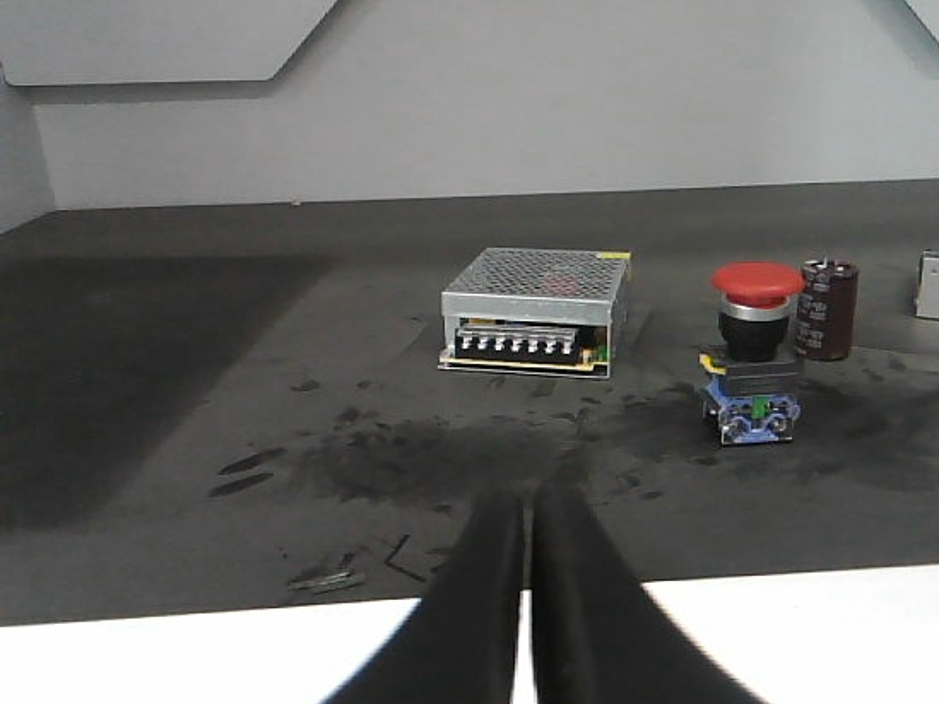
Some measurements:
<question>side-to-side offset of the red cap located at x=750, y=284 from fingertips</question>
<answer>For the fingers to line up with the red cap located at x=750, y=284, the hand should shift 98 mm to the right.</answer>
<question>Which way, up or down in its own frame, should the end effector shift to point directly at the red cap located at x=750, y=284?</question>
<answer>For pointing at the red cap located at x=750, y=284, the required vertical shift in gripper coordinates is down.</answer>
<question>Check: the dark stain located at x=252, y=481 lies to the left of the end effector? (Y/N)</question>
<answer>Y</answer>
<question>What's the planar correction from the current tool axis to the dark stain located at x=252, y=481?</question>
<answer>To center the dark stain located at x=252, y=481 on the tool axis, the gripper moves 115 mm to the left and 121 mm down.</answer>
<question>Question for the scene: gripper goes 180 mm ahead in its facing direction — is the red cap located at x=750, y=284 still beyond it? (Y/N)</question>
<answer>Y</answer>
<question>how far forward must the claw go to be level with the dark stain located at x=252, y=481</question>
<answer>The axial distance from the jaws to the dark stain located at x=252, y=481 is 215 mm.</answer>
